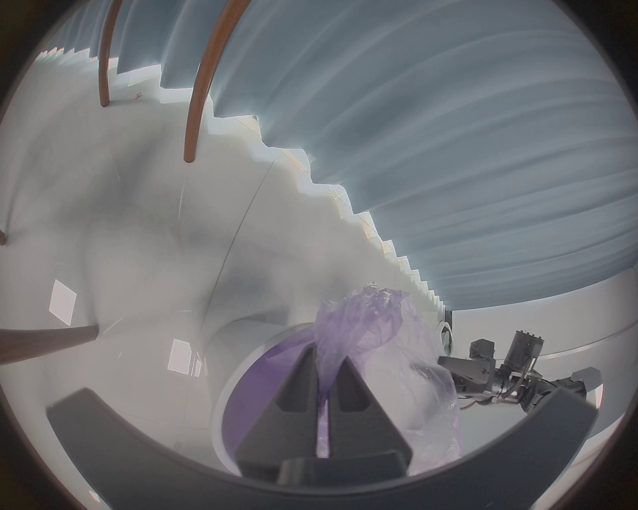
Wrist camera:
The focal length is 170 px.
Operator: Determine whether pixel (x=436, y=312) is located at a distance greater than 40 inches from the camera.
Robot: Yes.
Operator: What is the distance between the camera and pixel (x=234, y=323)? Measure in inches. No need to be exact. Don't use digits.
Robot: Thirteen inches.
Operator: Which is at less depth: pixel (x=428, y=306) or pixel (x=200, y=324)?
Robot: Pixel (x=200, y=324).
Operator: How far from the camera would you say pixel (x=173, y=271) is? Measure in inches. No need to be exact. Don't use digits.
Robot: Eleven inches.
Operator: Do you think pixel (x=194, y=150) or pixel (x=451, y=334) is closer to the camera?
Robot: Pixel (x=194, y=150).
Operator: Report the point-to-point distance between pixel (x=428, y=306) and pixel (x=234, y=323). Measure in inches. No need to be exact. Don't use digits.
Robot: Sixty inches.
